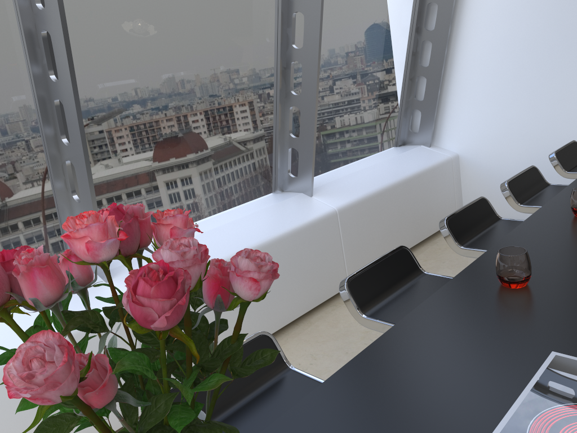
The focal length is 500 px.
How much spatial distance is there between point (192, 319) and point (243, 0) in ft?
8.81

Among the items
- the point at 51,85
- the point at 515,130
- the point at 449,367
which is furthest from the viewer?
the point at 515,130

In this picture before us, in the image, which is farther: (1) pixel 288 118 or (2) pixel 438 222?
(2) pixel 438 222

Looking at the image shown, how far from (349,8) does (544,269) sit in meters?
2.66

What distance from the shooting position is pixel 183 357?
0.67 m

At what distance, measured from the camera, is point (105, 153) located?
104 inches

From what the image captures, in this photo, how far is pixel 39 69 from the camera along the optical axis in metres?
2.25

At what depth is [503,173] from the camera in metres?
4.20

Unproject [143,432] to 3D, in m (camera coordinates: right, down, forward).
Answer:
(-0.14, 0.21, 0.50)

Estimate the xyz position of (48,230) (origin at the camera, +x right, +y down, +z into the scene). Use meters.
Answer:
(-1.24, 0.07, 2.57)

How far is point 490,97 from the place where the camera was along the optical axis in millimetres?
4081

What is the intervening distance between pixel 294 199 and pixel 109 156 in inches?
51.6

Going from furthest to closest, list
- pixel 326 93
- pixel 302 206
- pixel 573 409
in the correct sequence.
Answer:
pixel 326 93, pixel 302 206, pixel 573 409

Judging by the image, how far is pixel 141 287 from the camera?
452 millimetres

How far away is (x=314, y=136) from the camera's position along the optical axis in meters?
3.33

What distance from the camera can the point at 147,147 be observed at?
9.23 feet

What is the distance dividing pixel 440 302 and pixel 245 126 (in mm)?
2145

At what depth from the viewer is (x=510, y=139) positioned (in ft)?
13.4

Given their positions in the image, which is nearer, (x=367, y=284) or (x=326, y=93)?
(x=367, y=284)

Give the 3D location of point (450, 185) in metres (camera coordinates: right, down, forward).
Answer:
(1.42, -0.27, 4.38)

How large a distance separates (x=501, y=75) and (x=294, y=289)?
2.42m

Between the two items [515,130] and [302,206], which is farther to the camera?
[515,130]

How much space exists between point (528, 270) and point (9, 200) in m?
2.24
